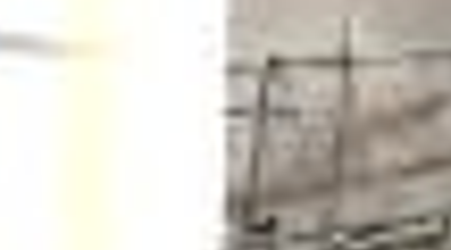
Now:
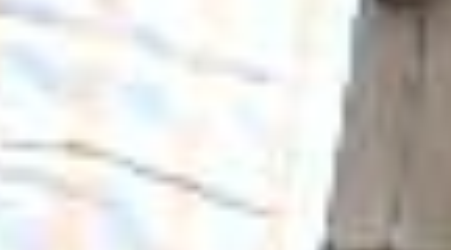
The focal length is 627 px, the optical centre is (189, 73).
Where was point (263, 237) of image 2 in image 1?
[49, 77]
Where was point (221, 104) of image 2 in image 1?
out of view
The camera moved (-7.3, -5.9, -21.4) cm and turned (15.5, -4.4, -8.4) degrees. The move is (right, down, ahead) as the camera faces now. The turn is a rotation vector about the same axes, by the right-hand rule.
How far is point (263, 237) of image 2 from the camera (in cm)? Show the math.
Match in image 1: (49, 77)
Lens distortion: small
Without the rotation = (49, 77) rotated by (-15.5, 4.4, 8.4) degrees = (83, 231)
Shift in x = 83 - 263 = -180 px
Pixels from centre = 83 - 189 = -106 px
Depth = (focal length × move right - pixels from centre × move ahead) / shift = (627 × (-7.3) - (-106) × (-21.4)) / (-180) = (-4577.1 - 2268.4) / (-180) = -6845.5 / (-180) = 38.0 cm
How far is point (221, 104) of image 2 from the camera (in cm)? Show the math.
Match in image 1: out of view, so can't triangulate
Estimated depth ≈ 36.6 cm
